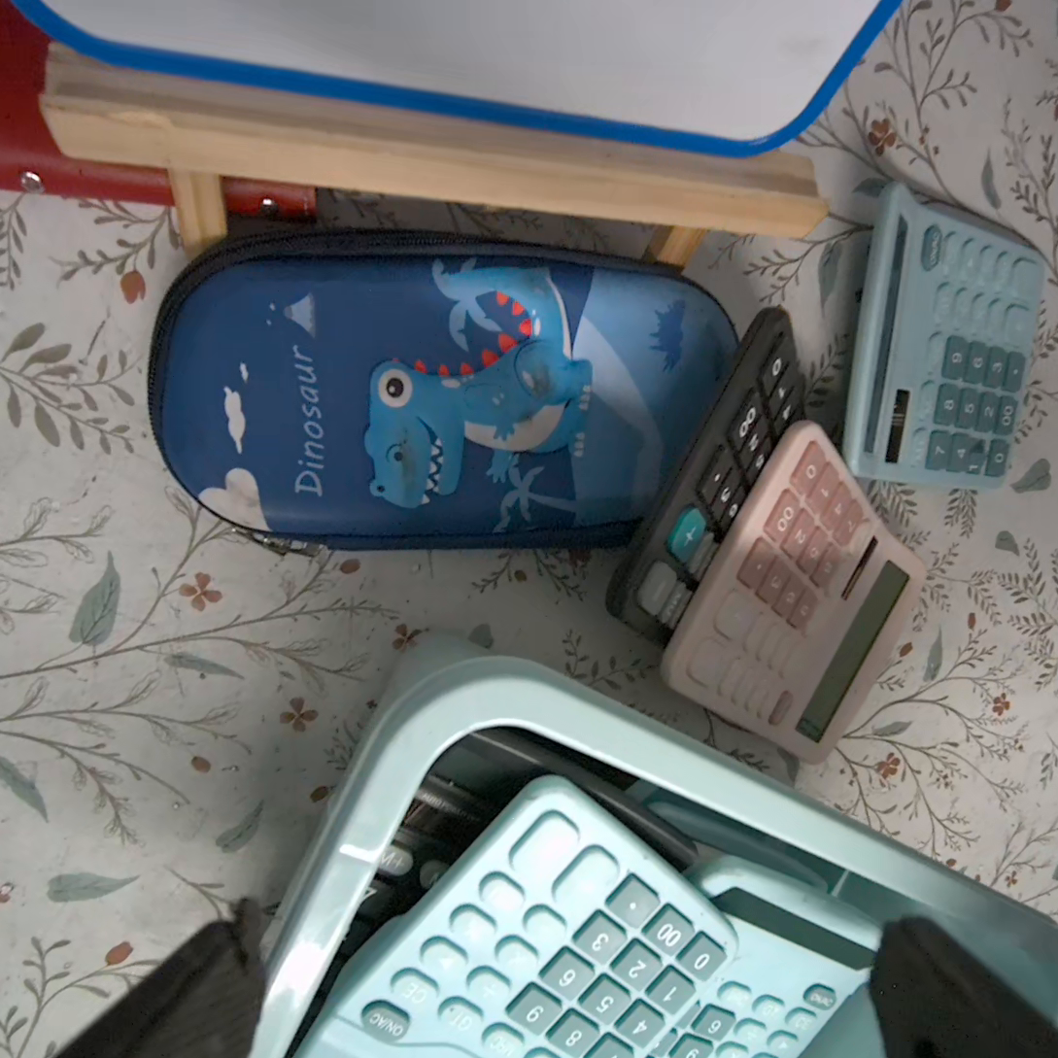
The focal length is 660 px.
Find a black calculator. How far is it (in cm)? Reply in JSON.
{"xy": [726, 473], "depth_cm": 24.2}
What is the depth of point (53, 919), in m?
0.27
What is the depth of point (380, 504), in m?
0.24
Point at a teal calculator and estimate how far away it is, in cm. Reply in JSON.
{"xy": [938, 345], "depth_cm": 32.5}
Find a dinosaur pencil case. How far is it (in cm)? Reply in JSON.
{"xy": [433, 392], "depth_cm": 23.9}
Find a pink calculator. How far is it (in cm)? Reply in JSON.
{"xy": [797, 595], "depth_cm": 30.1}
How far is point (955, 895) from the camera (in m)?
0.22
